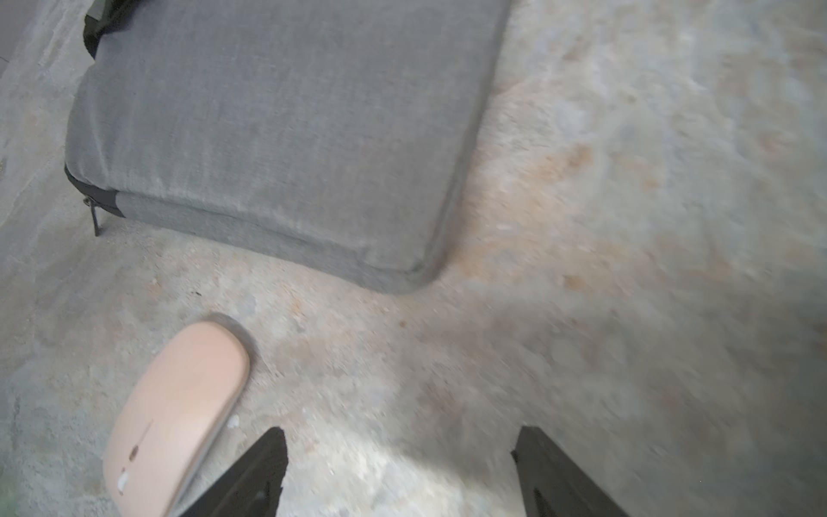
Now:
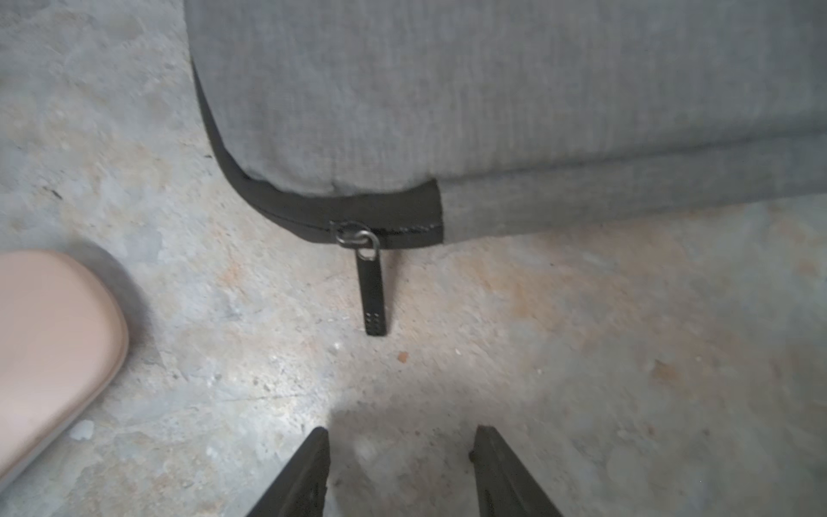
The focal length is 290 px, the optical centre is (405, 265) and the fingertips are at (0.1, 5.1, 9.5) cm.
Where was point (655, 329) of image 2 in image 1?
[558, 256]
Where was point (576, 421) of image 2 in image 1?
[522, 330]
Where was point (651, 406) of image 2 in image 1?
[569, 306]
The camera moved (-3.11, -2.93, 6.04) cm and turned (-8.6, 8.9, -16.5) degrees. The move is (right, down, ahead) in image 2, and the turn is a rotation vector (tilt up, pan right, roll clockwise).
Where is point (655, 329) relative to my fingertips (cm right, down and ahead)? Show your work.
Match in image 1: (558, 256)
Lens distortion: small
Corrected for the turn = (558, 256) rotated by (8.6, -8.9, 16.5) degrees = (508, 250)
Parallax in x = 508 - 655 = -147 px
Pixels from centre = 508 - 405 = 103 px
Depth = (focal length × move right - pixels from centre × move ahead) / parallax = (290 × (-3.11) - 103 × 6.04) / (-147) = (-901.9 - 622.12) / (-147) = -1524.02 / (-147) = 10.4 cm
Right of the camera ≈ 9.0 cm
Down from the camera ≈ 2.1 cm
From the fingertips = (right, down, depth) - fingertips = (9.0, 2.1, 10.4) - (0.1, 5.1, 9.5) = (8.9, -3.0, 0.9) cm
Between the fingers? no
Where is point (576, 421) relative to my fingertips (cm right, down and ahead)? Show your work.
Match in image 1: (522, 330)
Lens distortion: small
Corrected for the turn = (522, 330) rotated by (8.6, -8.9, 16.5) degrees = (455, 306)
Parallax in x = 455 - 576 = -121 px
Pixels from centre = 455 - 405 = 50 px
Depth = (focal length × move right - pixels from centre × move ahead) / parallax = (290 × (-3.11) - 50 × 6.04) / (-121) = (-901.9 - 302) / (-121) = -1203.9 / (-121) = 9.9 cm
Right of the camera ≈ 5.9 cm
Down from the camera ≈ 5.0 cm
From the fingertips = (right, down, depth) - fingertips = (5.9, 5.0, 9.9) - (0.1, 5.1, 9.5) = (5.8, -0.1, 0.4) cm
Between the fingers? no
